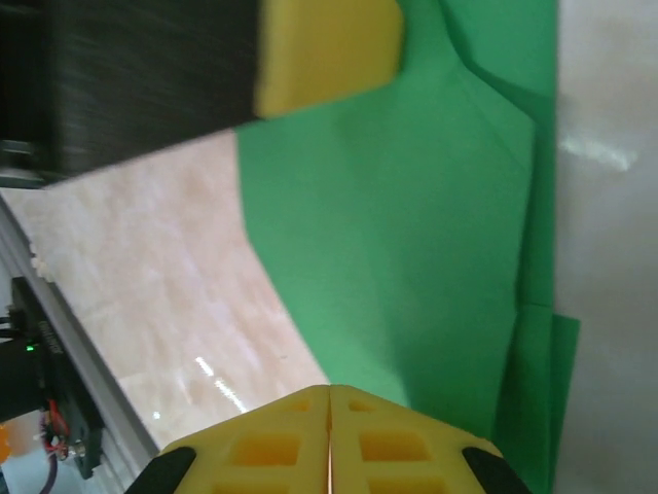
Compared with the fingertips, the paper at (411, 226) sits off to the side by 19mm to the right.
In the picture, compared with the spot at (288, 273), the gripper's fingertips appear lower.
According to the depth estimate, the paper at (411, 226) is 96mm from the camera.
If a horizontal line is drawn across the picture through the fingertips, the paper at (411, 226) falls above it.
